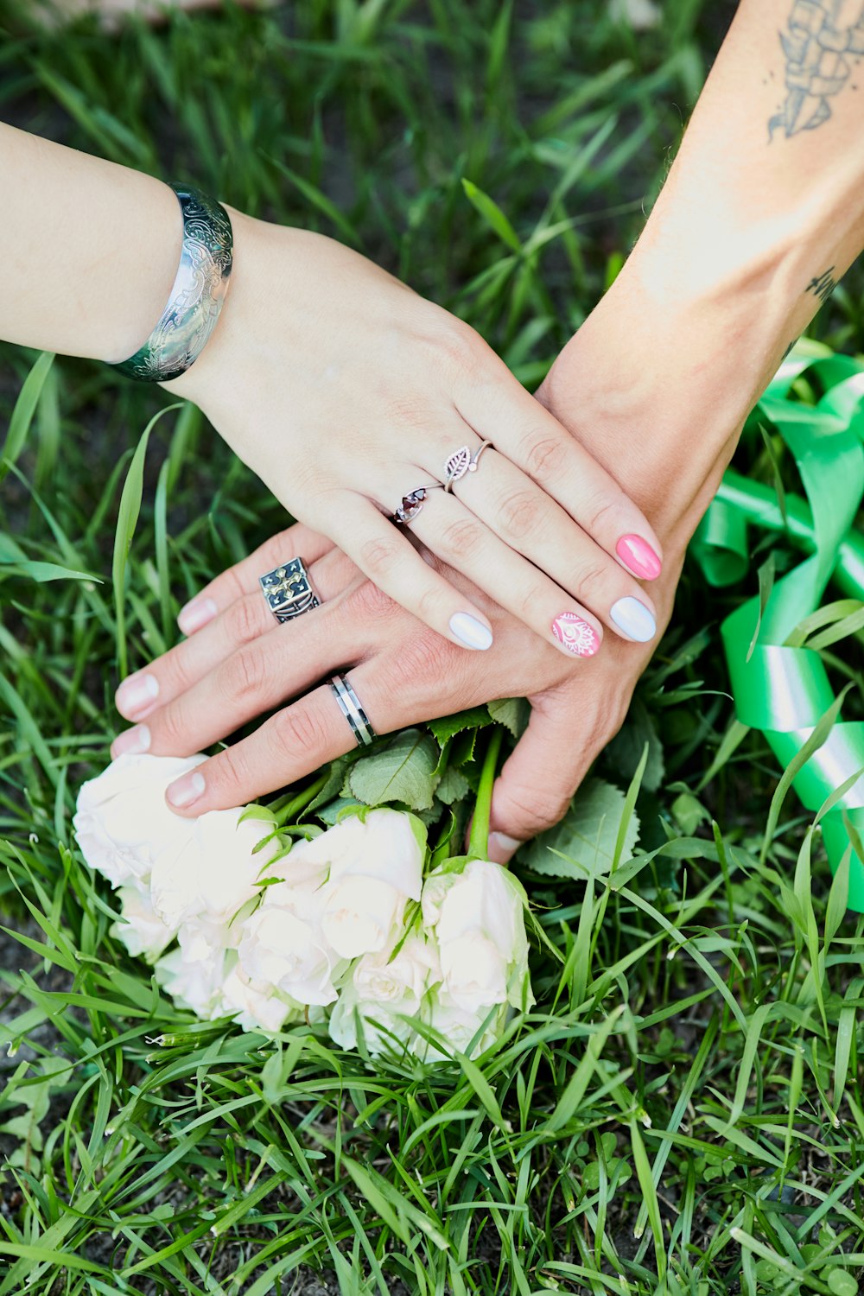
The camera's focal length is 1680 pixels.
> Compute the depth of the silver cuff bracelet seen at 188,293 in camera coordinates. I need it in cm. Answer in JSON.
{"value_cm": 53.0}
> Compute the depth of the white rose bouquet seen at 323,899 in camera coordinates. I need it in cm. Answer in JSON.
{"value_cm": 47.9}
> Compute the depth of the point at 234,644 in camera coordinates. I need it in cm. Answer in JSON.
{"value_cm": 55.3}
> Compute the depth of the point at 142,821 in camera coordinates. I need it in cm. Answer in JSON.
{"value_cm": 50.8}
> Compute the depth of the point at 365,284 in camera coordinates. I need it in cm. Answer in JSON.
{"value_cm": 55.1}
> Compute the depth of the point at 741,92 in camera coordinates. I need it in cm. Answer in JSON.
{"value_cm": 50.1}
